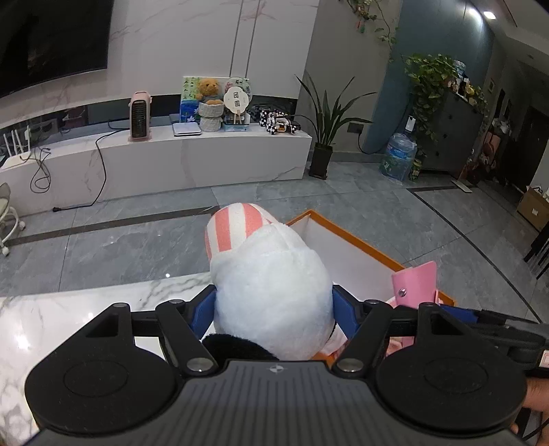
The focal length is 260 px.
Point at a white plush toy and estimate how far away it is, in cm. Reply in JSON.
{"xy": [273, 284], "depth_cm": 11.7}
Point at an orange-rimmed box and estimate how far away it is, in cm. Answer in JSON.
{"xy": [357, 267], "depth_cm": 41.8}
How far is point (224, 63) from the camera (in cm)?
124.3
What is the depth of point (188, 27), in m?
1.003
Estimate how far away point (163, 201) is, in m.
1.252
